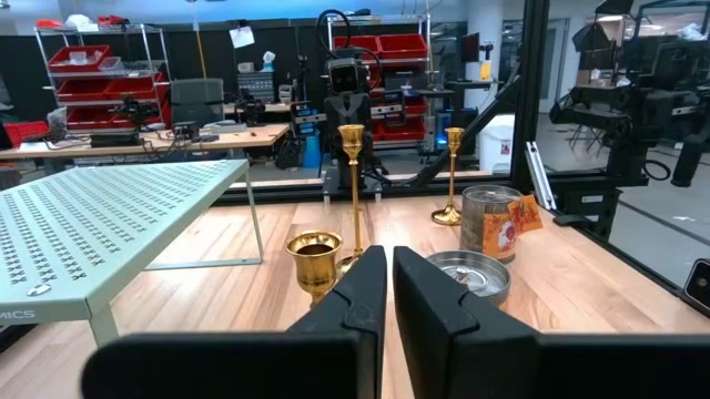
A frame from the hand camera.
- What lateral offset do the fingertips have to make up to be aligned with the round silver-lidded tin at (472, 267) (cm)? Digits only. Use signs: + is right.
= 8.8
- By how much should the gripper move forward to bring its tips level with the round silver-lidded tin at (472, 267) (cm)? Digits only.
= 17.8
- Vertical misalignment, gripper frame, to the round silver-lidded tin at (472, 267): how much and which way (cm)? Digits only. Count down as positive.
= 10.4
